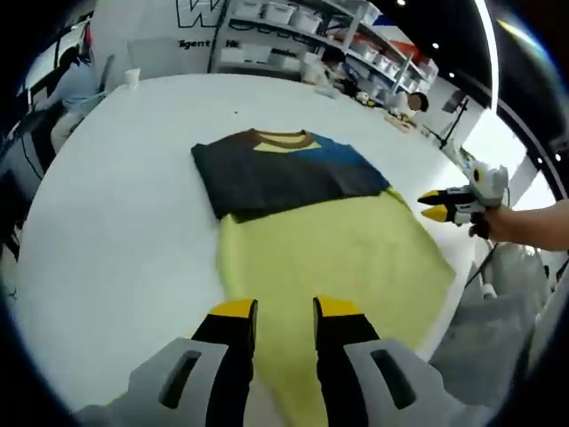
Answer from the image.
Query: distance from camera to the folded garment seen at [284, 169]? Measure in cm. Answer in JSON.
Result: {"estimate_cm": 28.0}
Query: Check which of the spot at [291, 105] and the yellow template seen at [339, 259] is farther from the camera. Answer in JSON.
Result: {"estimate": "spot at [291, 105]"}
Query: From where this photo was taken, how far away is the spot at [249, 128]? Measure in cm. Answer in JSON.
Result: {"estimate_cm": 34.9}
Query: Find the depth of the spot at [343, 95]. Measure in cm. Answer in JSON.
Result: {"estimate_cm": 106.4}
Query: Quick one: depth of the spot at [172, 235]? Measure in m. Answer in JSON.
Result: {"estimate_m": 0.166}
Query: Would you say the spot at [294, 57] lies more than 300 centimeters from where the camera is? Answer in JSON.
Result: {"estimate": false}
